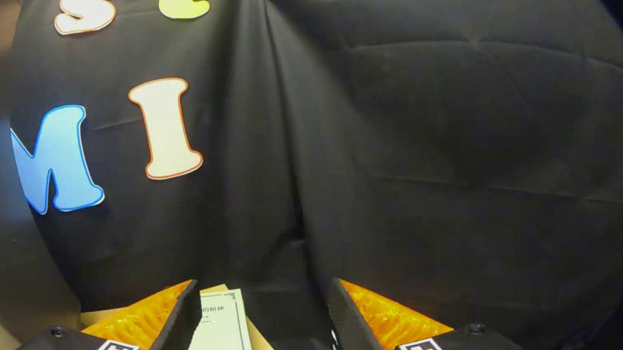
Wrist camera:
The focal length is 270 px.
### Depth of the surface at <229, 331> from the viewer (millimetres)? Use a full sentence.
From where the picture was taken, the surface at <229, 331> is about 417 mm away.

### Depth of the surface at <436, 67> from the viewer (millimetres)? Use a full sentence.
From where the picture was taken, the surface at <436, 67> is about 496 mm away.

### Depth of the booklet at <221, 347> from the viewer (millimetres)? Use a full sentence.
From where the picture was taken, the booklet at <221, 347> is about 376 mm away.

### Depth of the surface at <268, 242> from the viewer (millimetres)? Use a full sentence.
From where the picture was taken, the surface at <268, 242> is about 829 mm away.

### Depth of the surface at <74, 119> from the viewer (millimetres)? Use a full sentence.
From where the picture was taken, the surface at <74, 119> is about 466 mm away.

### Depth of the surface at <316, 328> from the viewer (millimetres)? Use a full sentence.
From where the picture was taken, the surface at <316, 328> is about 965 mm away.

